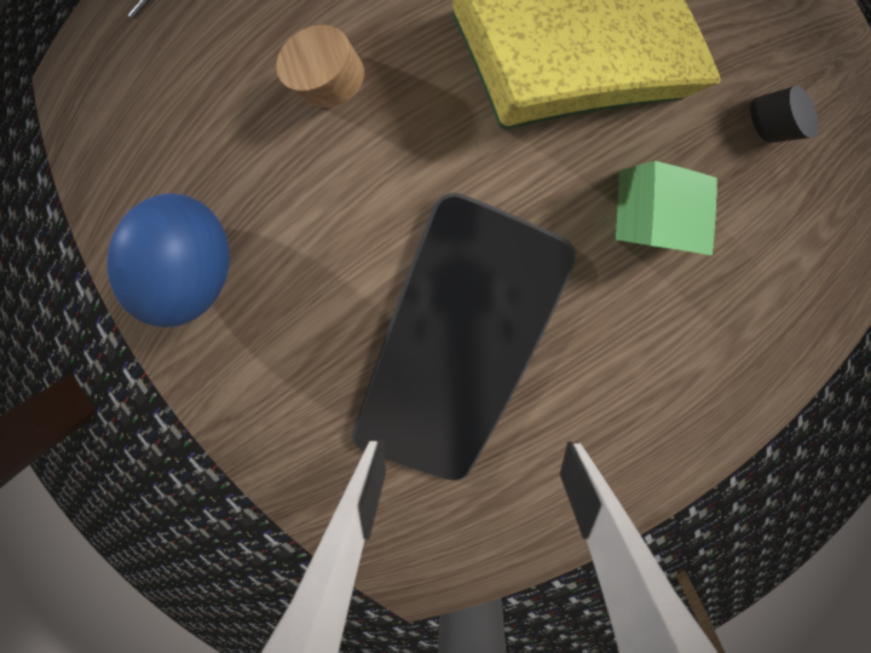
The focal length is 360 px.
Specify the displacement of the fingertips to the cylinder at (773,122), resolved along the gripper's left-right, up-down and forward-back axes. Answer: Travel 0.180 m right, 0.154 m up and 0.058 m forward.
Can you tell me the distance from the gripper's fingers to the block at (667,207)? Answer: I estimate 0.126 m.
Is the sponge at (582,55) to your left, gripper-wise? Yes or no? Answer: no
